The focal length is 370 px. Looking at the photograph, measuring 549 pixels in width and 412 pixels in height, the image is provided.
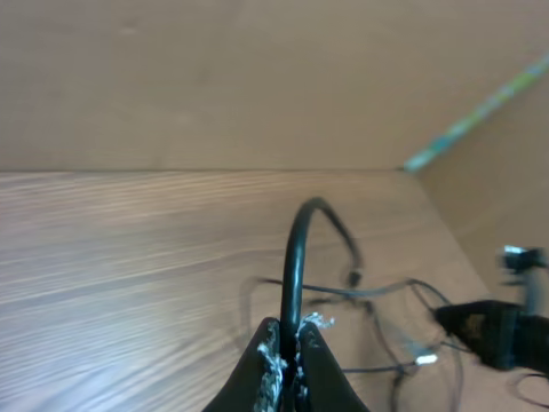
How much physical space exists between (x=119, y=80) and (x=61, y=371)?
0.31 m

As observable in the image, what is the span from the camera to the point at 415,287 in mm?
750

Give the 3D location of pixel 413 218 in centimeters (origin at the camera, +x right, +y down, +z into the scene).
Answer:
(34.5, 3.0, 90.2)

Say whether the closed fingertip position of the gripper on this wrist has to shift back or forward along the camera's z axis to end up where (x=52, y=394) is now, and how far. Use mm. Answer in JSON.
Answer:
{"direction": "forward", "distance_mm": 268}

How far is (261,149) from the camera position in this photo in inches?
25.29

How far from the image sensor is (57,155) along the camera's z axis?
47.3 cm

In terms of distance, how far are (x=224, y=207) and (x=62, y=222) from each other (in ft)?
0.75

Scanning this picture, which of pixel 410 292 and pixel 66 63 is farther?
pixel 410 292

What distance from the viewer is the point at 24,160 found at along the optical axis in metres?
0.46

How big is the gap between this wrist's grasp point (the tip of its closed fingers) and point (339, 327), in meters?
0.53

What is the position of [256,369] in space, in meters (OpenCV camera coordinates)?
(-0.003, 0.029, 0.067)

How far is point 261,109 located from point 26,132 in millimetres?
292

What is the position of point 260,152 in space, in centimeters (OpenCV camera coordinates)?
(-2.4, -9.3, 65.1)

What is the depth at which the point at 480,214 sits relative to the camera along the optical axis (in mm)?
900

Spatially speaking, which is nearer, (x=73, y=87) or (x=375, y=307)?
(x=73, y=87)

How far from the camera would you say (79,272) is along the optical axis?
43.8cm

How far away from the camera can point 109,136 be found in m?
0.48

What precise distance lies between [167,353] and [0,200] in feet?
0.85

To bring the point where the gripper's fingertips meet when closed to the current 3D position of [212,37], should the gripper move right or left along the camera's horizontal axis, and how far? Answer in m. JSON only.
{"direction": "left", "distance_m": 0.073}

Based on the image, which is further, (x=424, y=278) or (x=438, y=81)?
(x=424, y=278)

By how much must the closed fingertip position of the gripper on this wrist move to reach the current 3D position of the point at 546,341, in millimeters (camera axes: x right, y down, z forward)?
(261, 99, 250)

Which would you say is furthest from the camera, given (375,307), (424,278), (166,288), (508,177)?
(508,177)

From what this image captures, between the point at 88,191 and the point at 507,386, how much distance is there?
2.780 feet

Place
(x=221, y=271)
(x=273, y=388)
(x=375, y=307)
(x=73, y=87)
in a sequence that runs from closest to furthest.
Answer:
(x=273, y=388) → (x=73, y=87) → (x=221, y=271) → (x=375, y=307)

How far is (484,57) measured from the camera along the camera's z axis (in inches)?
26.22

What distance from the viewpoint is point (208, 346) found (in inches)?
18.32
